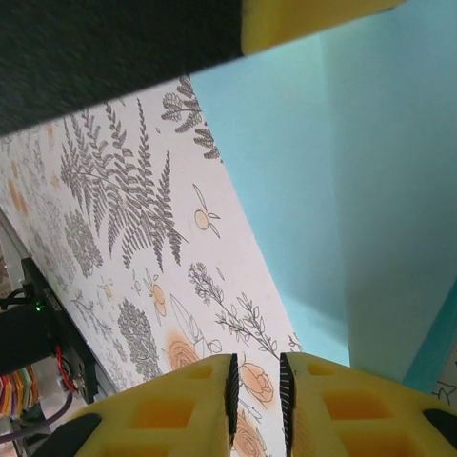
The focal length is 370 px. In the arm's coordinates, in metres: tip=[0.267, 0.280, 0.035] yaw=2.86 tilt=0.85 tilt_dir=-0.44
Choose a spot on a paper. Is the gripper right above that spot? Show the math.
Paper: pixel (395, 171)
Spot straight below the gripper: (321, 331)
Offset right in the picture ≈ 0.018 m
Offset up in the picture ≈ 0.049 m
Picture right, in the arm's axes = (cos(yaw), sin(yaw)) = (cos(2.86), sin(2.86)) = (-0.961, 0.278)
Picture up, in the arm's axes = (-sin(yaw), cos(yaw)) = (-0.278, -0.961)
Move = offset right × picture right + offset up × picture up = 0.018 × (-0.961, 0.278) + 0.049 × (-0.278, -0.961) = (-0.031, -0.042) m
Goal = tip + move = (0.267, 0.280) + (-0.031, -0.042) = (0.236, 0.238) m
Distance to move = √((-0.031)² + (-0.042)²) = 0.052 m
Lined up (within 0.02 m)? 0.052 ≥ 0.02, so no
